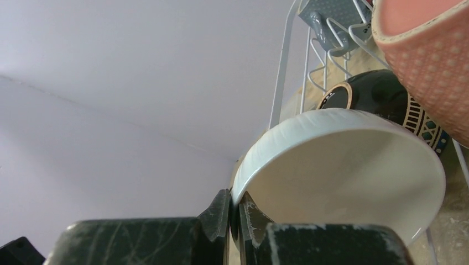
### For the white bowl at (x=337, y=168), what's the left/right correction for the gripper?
6.3 cm to the right

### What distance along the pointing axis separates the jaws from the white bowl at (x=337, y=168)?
0.9 cm

